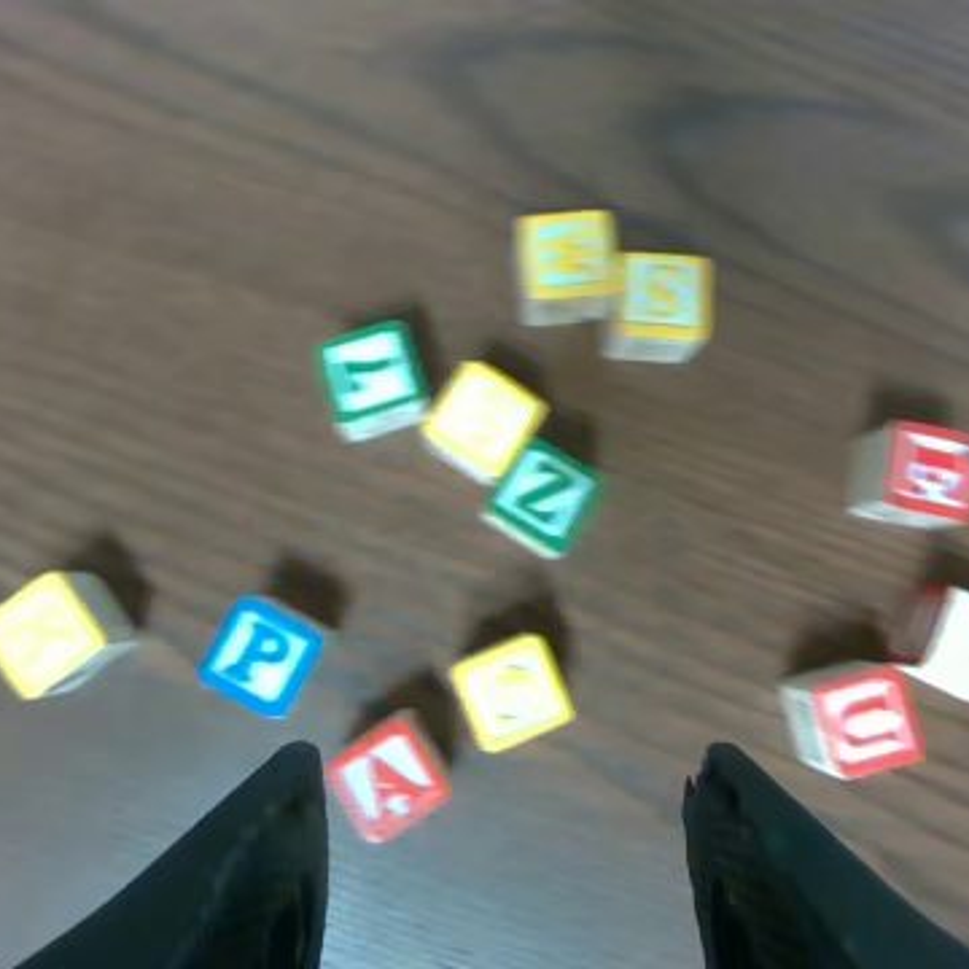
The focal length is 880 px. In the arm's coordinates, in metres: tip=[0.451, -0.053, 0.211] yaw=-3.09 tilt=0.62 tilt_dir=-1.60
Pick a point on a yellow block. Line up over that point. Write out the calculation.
Yellow block: pixel (510, 687)
Where the gripper would land: (463, 687)
Error right in the image ~ 0.014 m
Error up in the image ~ 0.000 m
Image right, in the arm's axes = (cos(yaw), sin(yaw)) = (cos(-3.09), sin(-3.09)) = (-0.999, -0.052)
Image up, in the arm's axes = (-sin(yaw), cos(yaw)) = (0.052, -0.999)
Move = error right * image right + error up * image up = 0.014 * (-0.999, -0.052) + 0.000 * (0.052, -0.999) = (-0.014, -0.001) m
New position = tip + move = (0.451, -0.053) + (-0.014, -0.001) = (0.437, -0.054) m
Distance to move = sqrt((-0.014)**2 + (-0.001)**2) = 0.014 m
Lined up to begin with (within 0.02 m)? 0.014 < 0.02, so yes
